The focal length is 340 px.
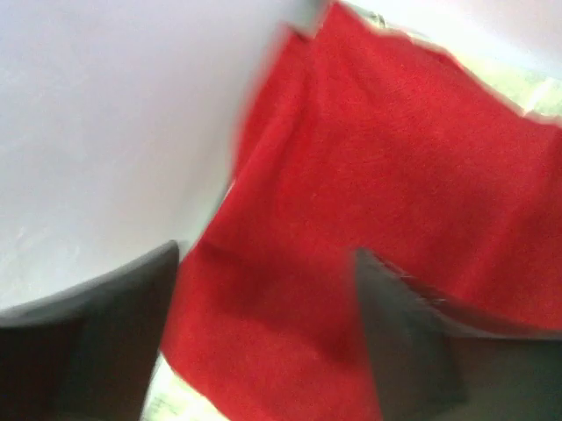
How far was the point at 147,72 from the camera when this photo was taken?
0.180 m

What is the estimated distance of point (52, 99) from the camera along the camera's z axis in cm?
14.8

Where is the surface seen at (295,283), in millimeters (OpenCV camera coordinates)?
(9, 41, 197)

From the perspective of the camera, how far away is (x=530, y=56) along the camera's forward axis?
0.610 ft

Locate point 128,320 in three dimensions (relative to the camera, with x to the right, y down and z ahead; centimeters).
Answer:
(-4.3, 3.1, 9.8)

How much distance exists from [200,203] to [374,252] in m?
0.143

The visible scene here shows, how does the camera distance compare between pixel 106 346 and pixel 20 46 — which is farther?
pixel 20 46

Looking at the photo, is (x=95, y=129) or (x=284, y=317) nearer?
(x=95, y=129)

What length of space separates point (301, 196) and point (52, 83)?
0.433 feet

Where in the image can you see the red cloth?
[395,158]

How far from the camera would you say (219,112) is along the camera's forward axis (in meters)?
0.243

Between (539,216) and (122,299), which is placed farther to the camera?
(539,216)

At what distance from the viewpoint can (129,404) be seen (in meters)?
0.099

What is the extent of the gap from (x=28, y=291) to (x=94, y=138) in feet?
0.297

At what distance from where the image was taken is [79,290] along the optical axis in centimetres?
9.1

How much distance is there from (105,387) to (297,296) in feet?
0.402

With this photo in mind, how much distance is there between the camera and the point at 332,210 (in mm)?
192

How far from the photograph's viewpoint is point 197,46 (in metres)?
0.199
